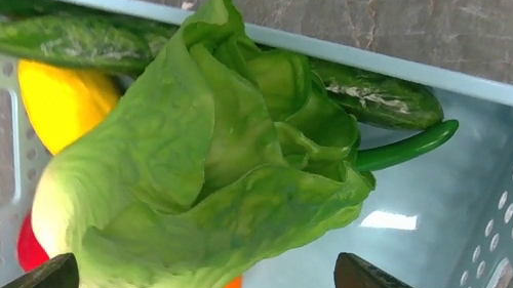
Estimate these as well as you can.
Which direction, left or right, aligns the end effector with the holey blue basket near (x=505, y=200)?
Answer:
Right for the holey blue basket near (x=505, y=200).
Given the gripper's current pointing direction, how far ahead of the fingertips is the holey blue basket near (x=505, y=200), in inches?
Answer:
Around 1.9 inches forward.
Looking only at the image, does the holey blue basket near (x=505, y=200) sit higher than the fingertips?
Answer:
Yes.
